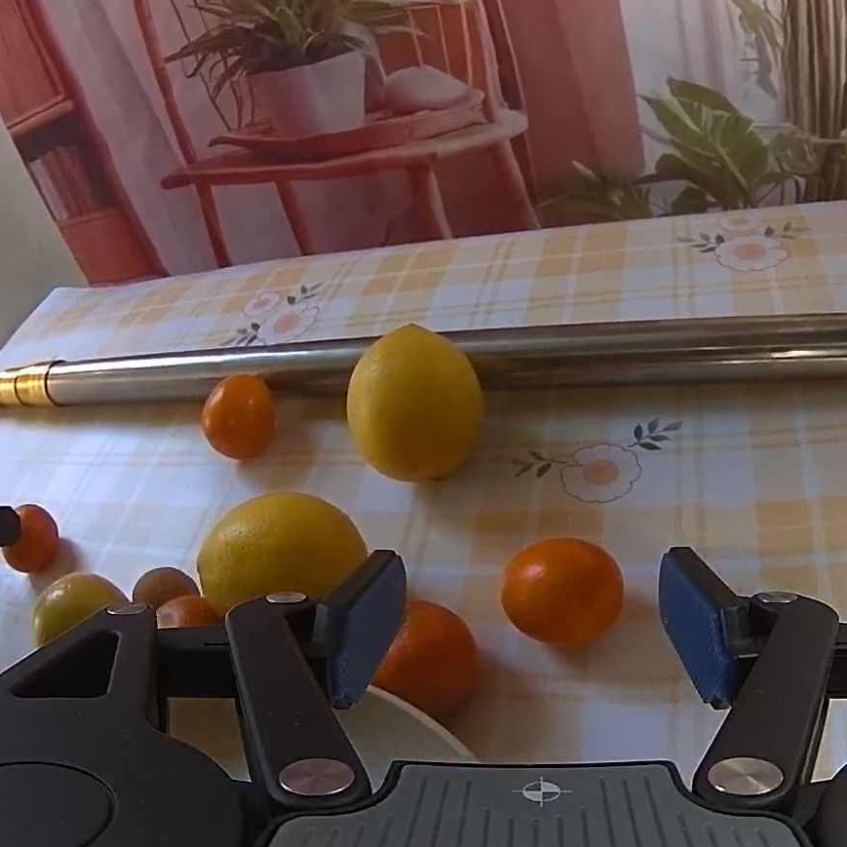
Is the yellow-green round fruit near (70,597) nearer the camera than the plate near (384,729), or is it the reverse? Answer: The plate
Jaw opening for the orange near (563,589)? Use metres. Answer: ~0.038 m
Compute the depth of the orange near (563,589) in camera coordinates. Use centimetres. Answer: ~21.4 cm
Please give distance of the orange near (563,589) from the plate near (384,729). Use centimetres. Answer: ~6.9 cm
